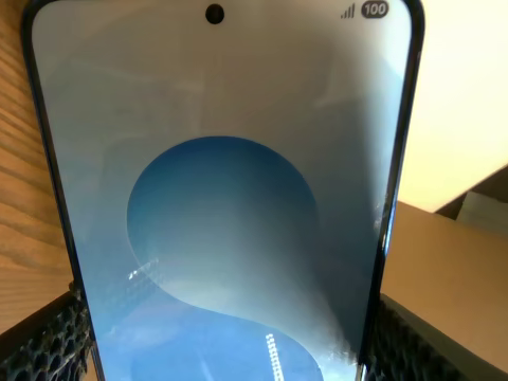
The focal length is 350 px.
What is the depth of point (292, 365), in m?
0.092
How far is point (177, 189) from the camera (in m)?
0.078
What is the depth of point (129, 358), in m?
0.096
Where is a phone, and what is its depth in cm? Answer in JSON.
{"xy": [222, 106], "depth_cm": 7.1}
